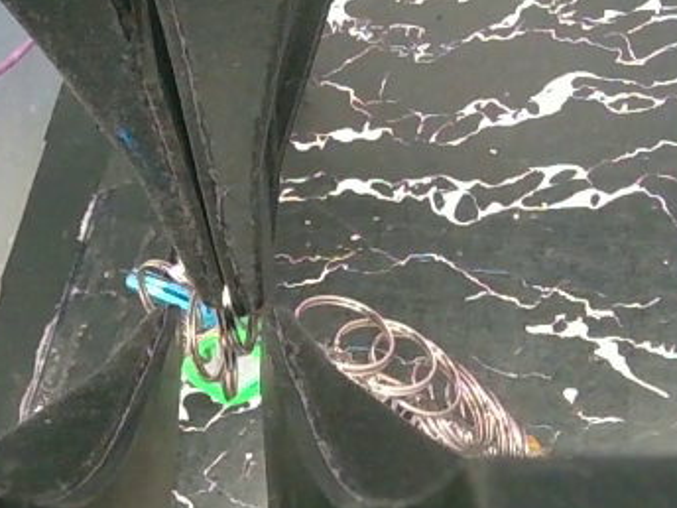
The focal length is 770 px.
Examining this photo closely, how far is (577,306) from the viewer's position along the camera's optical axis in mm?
385

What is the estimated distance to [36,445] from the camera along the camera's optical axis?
77 mm

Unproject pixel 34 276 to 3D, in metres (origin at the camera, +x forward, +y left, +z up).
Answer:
(0.482, 0.198, -0.015)

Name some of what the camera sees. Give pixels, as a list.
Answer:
- blue-headed key (162, 292)
- keyring (241, 339)
- green-headed key (223, 375)

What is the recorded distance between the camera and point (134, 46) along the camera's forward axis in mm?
102

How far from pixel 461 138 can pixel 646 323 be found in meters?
0.133

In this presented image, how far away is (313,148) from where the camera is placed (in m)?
0.458

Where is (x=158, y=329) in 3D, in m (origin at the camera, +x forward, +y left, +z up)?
(0.126, 0.030, -0.013)

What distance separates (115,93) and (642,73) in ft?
1.210

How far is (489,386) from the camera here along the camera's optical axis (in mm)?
382

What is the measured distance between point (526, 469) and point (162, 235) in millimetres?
450

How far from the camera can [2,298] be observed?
48.3 centimetres

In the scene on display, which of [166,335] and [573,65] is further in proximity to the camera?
[573,65]

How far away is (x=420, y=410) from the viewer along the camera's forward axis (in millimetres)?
388

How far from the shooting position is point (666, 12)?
42.6 centimetres

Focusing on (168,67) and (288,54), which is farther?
(288,54)

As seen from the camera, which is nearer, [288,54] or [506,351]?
[288,54]

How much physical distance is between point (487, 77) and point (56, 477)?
40.7 cm
